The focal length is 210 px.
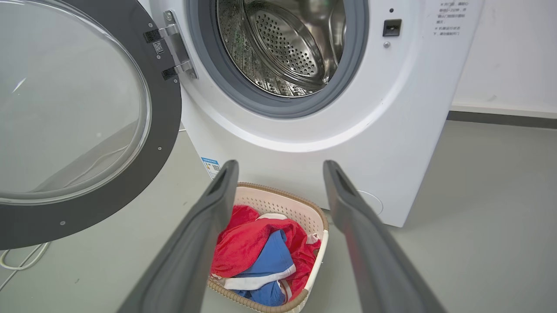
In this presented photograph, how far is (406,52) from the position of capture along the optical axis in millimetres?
304

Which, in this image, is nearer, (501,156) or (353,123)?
(353,123)

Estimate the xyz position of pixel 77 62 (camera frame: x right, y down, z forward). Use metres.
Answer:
(-0.320, -0.146, 0.337)

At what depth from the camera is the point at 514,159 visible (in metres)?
0.662

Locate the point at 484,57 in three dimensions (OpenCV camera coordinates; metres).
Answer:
(0.703, -0.325, 0.696)

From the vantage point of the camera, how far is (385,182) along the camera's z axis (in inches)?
17.94

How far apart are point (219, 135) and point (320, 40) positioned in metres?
0.442

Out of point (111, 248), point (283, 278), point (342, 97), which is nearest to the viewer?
point (342, 97)

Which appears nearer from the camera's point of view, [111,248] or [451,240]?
[451,240]

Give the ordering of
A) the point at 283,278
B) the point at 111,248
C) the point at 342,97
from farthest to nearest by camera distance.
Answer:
1. the point at 111,248
2. the point at 283,278
3. the point at 342,97

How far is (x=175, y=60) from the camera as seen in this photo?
0.455m

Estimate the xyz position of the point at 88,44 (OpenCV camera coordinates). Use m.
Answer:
(-0.301, -0.175, 0.337)

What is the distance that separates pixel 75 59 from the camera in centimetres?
33.4

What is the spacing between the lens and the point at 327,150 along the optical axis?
0.459 m

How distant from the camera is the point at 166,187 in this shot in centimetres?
84.2

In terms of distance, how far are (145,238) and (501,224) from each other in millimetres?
999

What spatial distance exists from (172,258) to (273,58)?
81.3 cm

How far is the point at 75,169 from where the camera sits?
383 mm

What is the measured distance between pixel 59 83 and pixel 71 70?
2.8 centimetres

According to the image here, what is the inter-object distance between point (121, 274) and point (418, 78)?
0.828 m

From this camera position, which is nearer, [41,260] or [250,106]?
[250,106]

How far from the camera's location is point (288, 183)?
0.590 metres

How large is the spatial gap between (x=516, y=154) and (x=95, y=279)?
1.356 metres
